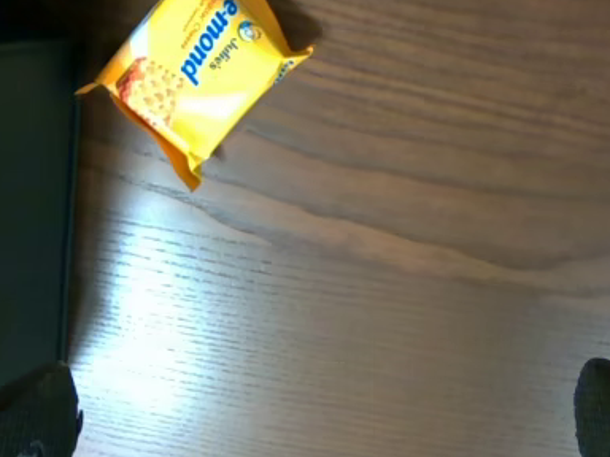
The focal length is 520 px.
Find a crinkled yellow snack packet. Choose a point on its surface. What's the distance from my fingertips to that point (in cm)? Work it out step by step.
Where the fingertips would meet: at (316, 401), depth ≈ 9.5 cm
Crinkled yellow snack packet: at (204, 56), depth ≈ 19.1 cm
Forward = object depth - fingertip depth = 19.1 - 9.5 = 9.6 cm
Right of the fingertips ≈ -4.2 cm
Down from the fingertips ≈ -9.3 cm
Straight-line distance = √(forward² + right² + down²) = √(9.6² + (-4.2)² + (-9.3)²) = 14.0 cm
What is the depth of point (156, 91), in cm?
19.5
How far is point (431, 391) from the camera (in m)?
0.28
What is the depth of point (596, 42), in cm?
21.4
